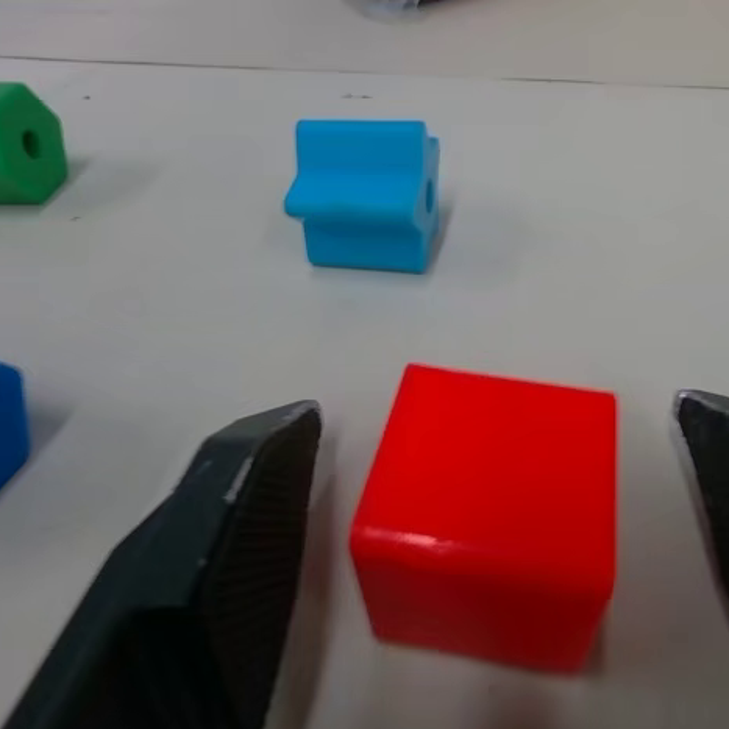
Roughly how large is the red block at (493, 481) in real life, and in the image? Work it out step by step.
Real size ≈ 3.7 cm
Endpoints: (468, 653), (508, 379)
Apparent size = √((508 - 468)² + (653 - 379)²) = 277 px
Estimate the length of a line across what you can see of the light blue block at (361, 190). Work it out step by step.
Real size ≈ 3.2 cm
Endpoints: (361, 120), (361, 267)
Apparent size = 267 - 120 = 147 px
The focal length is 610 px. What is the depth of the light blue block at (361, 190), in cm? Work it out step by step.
Distance = focal length · real size / apparent size = 610 · 3.2 / 147 = 13.3 cm
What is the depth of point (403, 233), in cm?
13.3
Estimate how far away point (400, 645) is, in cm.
8.4
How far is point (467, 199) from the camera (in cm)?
16.4
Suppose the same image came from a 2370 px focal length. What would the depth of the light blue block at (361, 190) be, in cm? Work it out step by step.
Distance = focal length · real size / apparent size = 2370 · 3.2 / 147 = 51.6 cm
